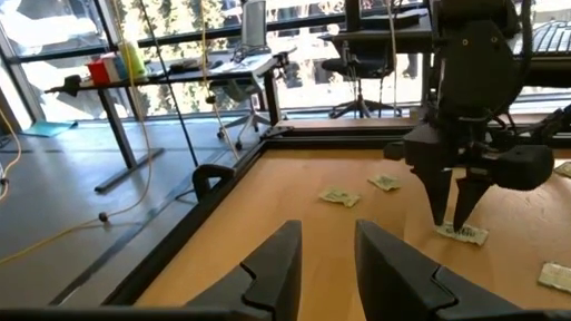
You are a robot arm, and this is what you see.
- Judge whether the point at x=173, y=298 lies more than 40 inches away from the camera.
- No
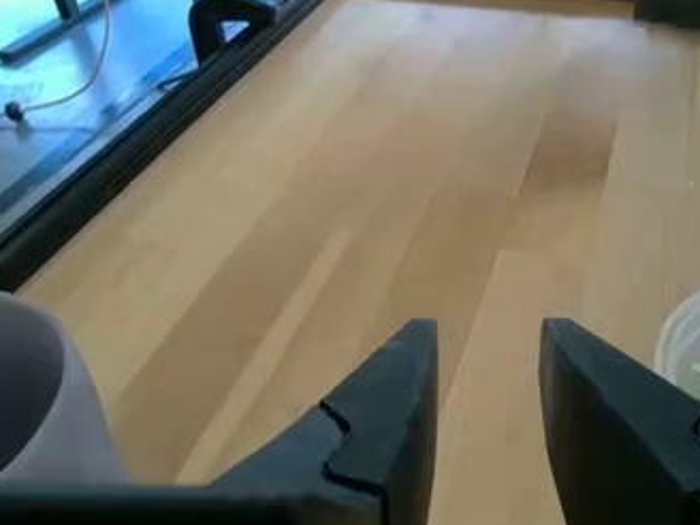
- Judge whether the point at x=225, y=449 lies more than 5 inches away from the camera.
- Yes
